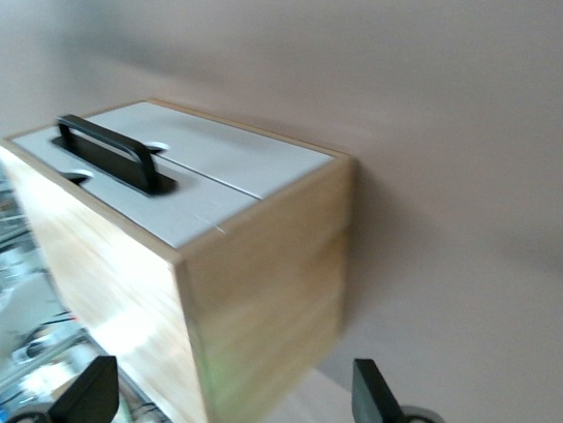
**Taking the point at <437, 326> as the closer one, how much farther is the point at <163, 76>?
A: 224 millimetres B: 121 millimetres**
B

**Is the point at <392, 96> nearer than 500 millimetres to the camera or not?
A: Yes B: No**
A

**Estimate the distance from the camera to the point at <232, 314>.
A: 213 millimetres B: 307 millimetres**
B

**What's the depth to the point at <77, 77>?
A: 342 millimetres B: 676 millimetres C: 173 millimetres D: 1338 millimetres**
B

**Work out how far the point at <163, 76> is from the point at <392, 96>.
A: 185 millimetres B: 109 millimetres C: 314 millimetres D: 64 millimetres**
C

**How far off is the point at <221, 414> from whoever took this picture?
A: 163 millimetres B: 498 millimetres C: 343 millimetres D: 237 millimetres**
C

